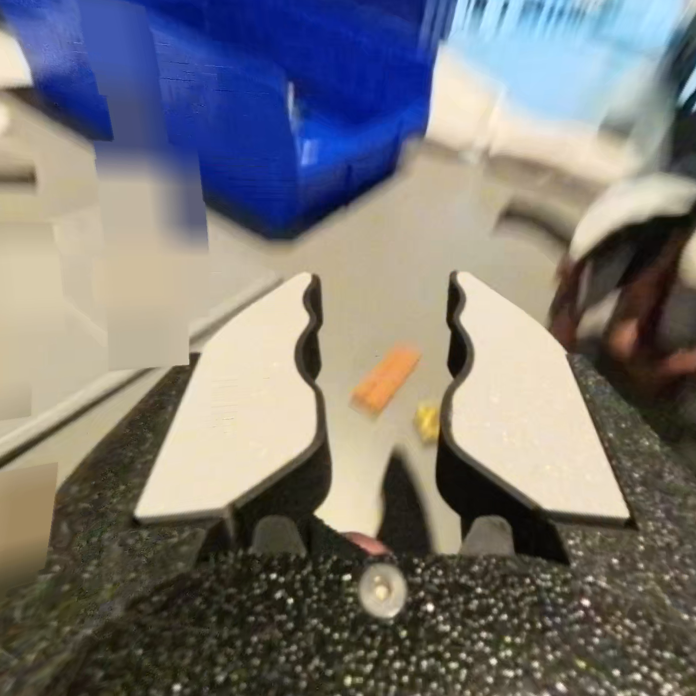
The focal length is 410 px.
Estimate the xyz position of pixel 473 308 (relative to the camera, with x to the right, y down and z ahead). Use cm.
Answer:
(3.3, -1.1, 10.4)

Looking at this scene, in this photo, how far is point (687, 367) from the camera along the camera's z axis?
0.197 m

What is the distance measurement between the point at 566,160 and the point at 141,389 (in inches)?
17.43

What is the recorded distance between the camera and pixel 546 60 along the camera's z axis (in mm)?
1297

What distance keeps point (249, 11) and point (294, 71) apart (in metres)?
0.073

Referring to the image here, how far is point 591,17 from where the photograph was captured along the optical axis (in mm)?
3713

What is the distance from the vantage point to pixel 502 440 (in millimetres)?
71

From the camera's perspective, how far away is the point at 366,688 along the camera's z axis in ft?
0.148

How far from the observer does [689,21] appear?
346.3cm

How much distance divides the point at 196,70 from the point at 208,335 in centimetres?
15.9

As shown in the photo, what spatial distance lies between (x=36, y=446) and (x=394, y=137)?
0.307 meters

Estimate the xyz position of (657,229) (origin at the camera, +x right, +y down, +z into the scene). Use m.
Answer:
(0.137, -0.053, 0.163)

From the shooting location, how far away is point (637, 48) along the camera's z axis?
3.503m

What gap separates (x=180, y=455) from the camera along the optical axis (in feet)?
0.244

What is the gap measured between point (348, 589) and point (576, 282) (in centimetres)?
18.4

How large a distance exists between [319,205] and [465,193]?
15.4cm

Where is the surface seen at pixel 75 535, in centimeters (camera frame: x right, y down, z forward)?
(-3.8, 2.6, 6.5)

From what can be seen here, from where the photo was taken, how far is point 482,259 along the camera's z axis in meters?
0.310
